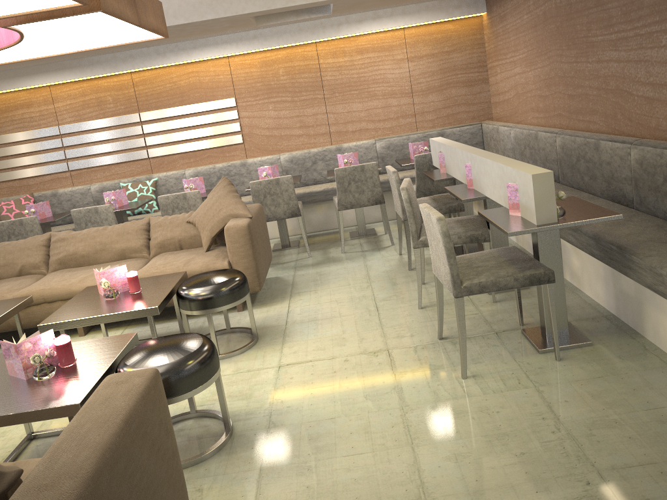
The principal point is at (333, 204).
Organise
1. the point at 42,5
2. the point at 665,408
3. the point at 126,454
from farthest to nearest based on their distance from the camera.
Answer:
the point at 42,5 > the point at 665,408 > the point at 126,454

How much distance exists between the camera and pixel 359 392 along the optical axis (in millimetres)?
2667

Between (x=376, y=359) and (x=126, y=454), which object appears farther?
(x=376, y=359)

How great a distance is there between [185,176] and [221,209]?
7.56 feet

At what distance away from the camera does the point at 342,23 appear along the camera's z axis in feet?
19.8

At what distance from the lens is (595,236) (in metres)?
2.95

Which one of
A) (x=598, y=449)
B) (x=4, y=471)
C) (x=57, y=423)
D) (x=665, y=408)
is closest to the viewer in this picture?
(x=4, y=471)

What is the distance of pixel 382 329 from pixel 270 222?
298 cm

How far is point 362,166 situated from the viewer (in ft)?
16.3

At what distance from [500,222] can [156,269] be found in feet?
7.89

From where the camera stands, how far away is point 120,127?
20.9ft

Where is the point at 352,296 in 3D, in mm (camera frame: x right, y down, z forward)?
(128, 634, 3971)

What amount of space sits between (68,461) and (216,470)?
3.43ft

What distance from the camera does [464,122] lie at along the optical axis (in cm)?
642

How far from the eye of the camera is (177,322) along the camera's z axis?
4013 mm

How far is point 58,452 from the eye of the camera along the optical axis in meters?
1.37

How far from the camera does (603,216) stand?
8.31ft

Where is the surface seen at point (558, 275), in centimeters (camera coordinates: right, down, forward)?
(109, 34, 279)

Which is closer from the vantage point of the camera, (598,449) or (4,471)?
(4,471)

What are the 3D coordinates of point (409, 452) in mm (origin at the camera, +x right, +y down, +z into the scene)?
(287, 935, 2175)

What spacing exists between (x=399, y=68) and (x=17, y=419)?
202 inches

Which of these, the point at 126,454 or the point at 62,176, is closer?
the point at 126,454

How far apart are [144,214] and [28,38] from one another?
10.9 feet
